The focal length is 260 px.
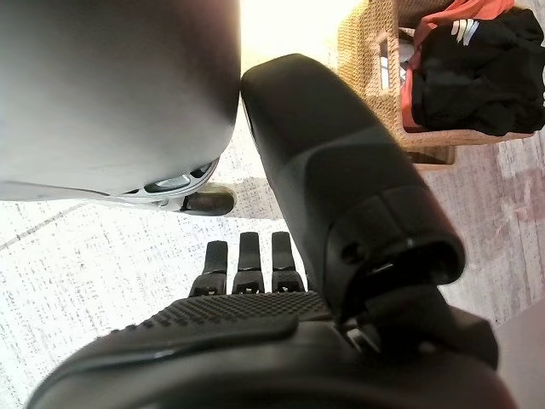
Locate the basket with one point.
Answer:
(375, 51)

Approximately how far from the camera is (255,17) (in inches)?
29.87

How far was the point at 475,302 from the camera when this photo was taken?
1066mm

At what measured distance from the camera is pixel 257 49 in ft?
2.524

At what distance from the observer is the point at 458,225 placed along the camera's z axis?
1.004m

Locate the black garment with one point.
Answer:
(477, 80)
